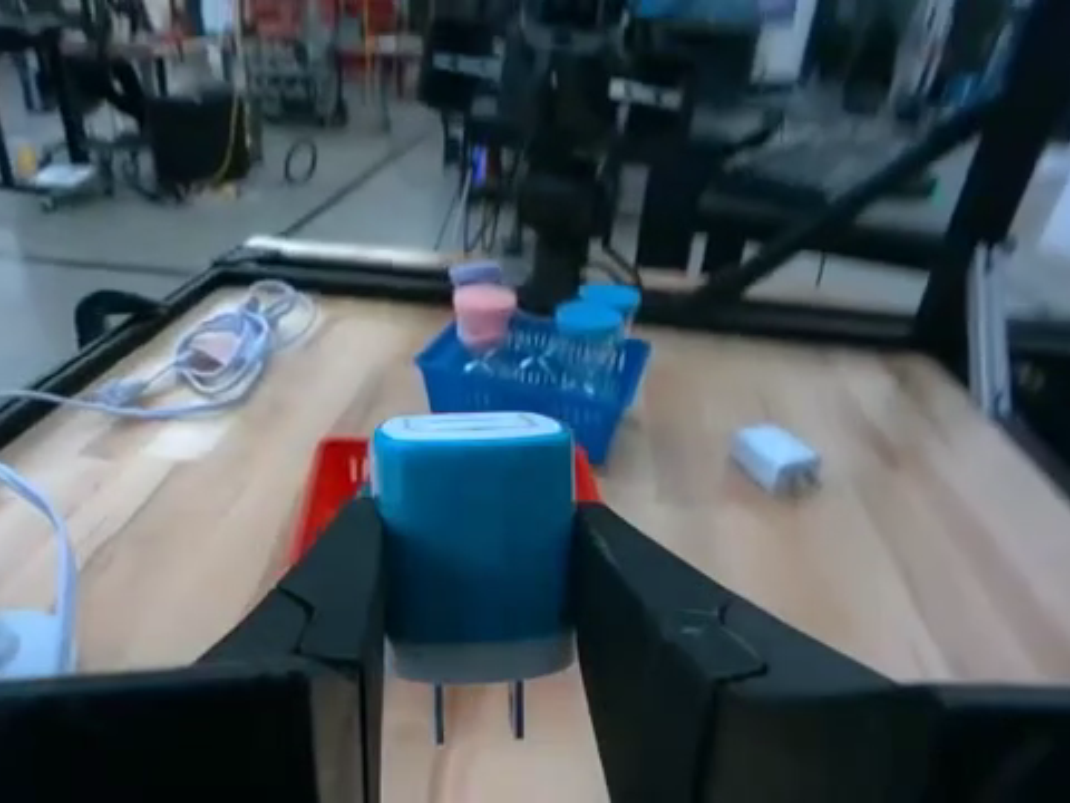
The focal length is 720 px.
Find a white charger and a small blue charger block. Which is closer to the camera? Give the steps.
White charger: at (772, 456), depth ≈ 48.2 cm
Small blue charger block: at (469, 471), depth ≈ 9.2 cm
Depths: 9.2 < 48.2
Answer: small blue charger block
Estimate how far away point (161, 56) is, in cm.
420.7
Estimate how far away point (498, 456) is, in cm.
9.2
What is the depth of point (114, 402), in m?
0.542
